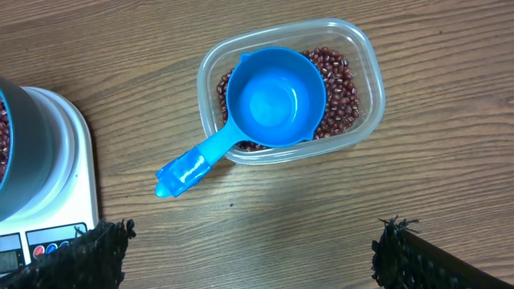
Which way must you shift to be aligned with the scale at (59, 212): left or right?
left

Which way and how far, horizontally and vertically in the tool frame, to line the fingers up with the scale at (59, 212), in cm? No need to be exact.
21 cm to the left, then 11 cm down

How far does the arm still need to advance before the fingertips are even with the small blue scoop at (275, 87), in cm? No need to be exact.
~19 cm

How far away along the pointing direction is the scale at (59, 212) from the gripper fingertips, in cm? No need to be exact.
~15 cm

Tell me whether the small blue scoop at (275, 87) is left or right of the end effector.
right

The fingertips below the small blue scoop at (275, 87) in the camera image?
yes

